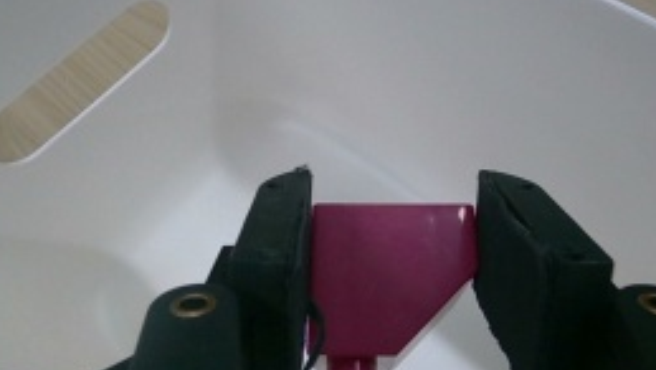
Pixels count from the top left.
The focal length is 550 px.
I'm trying to tell which is farther from the camera, the spot at <160, 87> or the magenta block at <386, 274>. Reply in plain English. Answer: It's the spot at <160, 87>.
The spot at <77, 26> vs the spot at <403, 214>: how much deeper into the scene is the first? Reply in plain English. Answer: Roughly 0.085 m.
What's the extra depth of the spot at <363, 252> beyond the spot at <553, 290>? Reply in plain English. Answer: About 0.027 m further away.
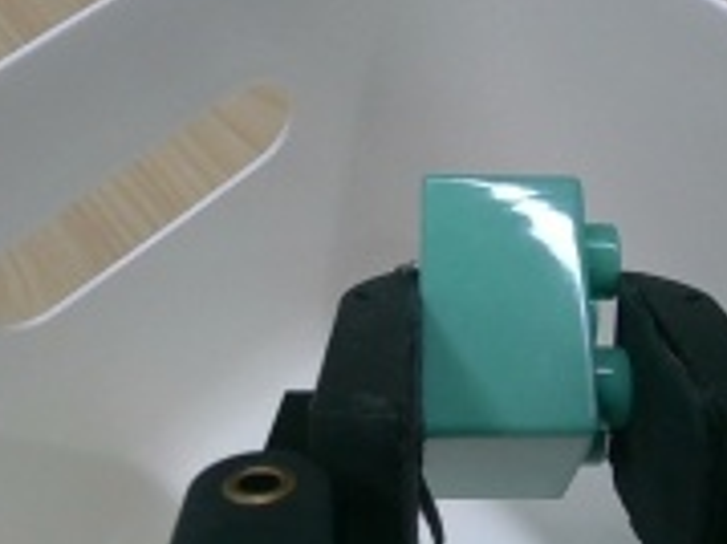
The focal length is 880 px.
I'm trying to tell which is farther from the camera, the teal brick at <505, 338> or the spot at <286, 6>. Reply in plain English. Answer: It's the spot at <286, 6>.
The spot at <229, 140> vs the spot at <67, 485>: how much deeper into the scene is the first? Reply in plain English. Answer: Roughly 0.101 m.
What's the extra depth of the spot at <282, 367> beyond the spot at <716, 493>? Reply in plain English. Answer: About 0.204 m further away.
